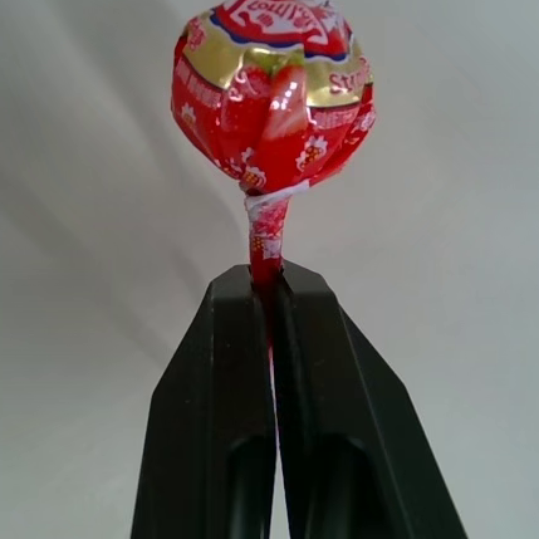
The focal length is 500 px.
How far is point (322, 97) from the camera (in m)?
0.078
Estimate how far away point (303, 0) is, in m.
0.080
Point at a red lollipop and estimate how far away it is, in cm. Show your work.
Position in the image: (272, 87)
Opposite edges: (210, 160), (373, 81)
Apparent span = √((373 − 210)² + (160 − 81)²) = 181 px
Real span ≈ 3.0 cm
Depth = focal length × real span ÷ apparent span = 500 × 3.0 ÷ 181 = 8.3 cm
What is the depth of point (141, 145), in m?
0.133
